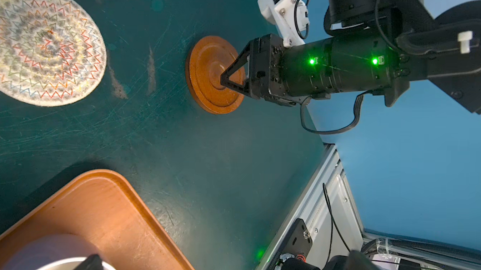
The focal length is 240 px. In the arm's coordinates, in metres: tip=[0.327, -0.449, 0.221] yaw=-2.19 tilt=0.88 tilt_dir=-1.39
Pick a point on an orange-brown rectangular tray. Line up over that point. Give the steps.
Orange-brown rectangular tray: at (97, 208)
Going straight down, the gripper lands at: (95, 196)
Error right in the image: about 0.003 m
Error up in the image: about -0.013 m
Image right, in the arm's axes = (cos(yaw), sin(yaw)) = (cos(-2.19), sin(-2.19)) = (-0.580, -0.814)
Image up, in the arm's axes = (-sin(yaw), cos(yaw)) = (0.814, -0.580)
Move = error right * image right + error up * image up = 0.003 * (-0.580, -0.814) + (-0.013) * (0.814, -0.580) = (-0.012, 0.005) m
Goal = tip + move = (0.327, -0.449) + (-0.012, 0.005) = (0.315, -0.444) m
Distance to move = sqrt((-0.012)^2 + 0.005^2) = 0.013 m
Lined up to begin with (within 0.02 m)? 0.013 < 0.02, so yes
